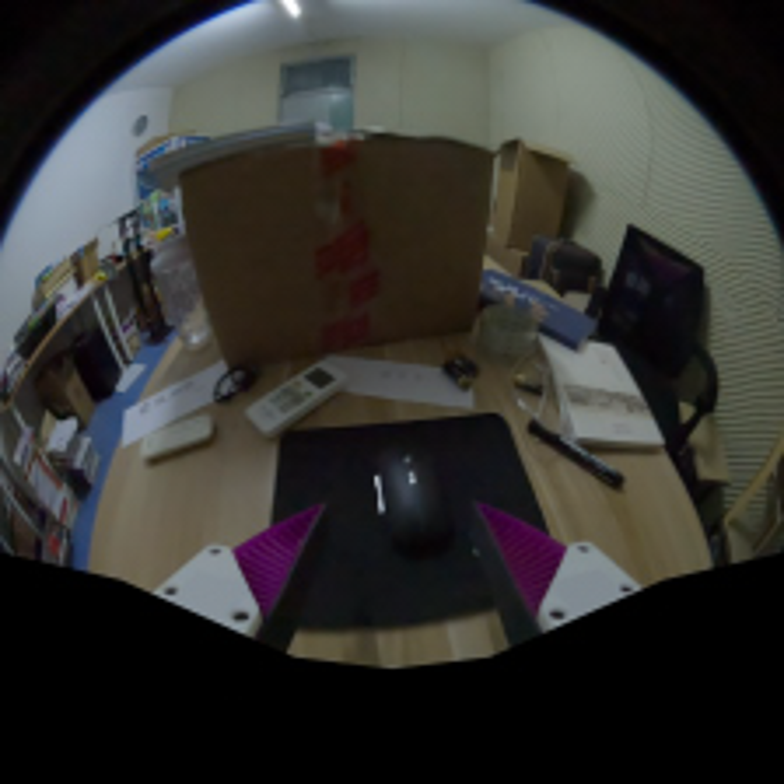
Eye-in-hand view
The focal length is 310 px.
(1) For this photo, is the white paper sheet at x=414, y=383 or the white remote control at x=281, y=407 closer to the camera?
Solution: white remote control
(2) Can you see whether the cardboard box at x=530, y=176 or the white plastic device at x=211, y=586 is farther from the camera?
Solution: cardboard box
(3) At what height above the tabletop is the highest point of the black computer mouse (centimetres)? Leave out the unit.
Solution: 4.6
